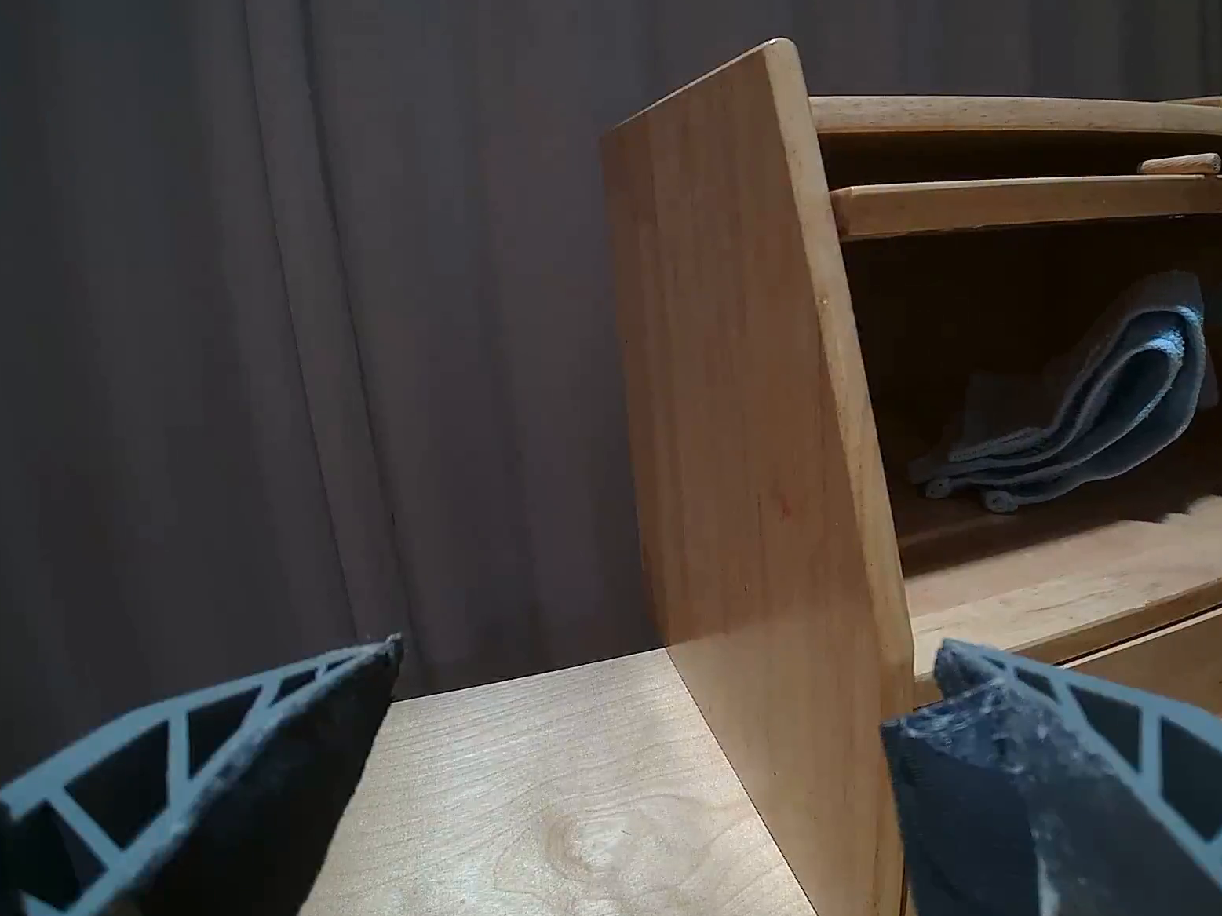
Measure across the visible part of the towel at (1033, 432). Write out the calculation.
True span ≈ 15.9 cm
Edges: (927, 493), (1203, 336)
Apparent span = sqrt((1203 - 927)^2 + (493 - 336)^2) = 318 px
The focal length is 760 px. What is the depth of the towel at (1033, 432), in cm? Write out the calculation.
Depth = focal length * true span / apparent span = 760 * 15.9 / 318 = 38.0 cm
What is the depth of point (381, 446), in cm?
102.5
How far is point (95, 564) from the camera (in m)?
0.95
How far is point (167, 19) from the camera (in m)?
0.83
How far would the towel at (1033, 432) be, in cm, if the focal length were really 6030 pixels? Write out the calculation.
Depth = focal length * true span / apparent span = 6030 * 15.9 / 318 = 301.5 cm
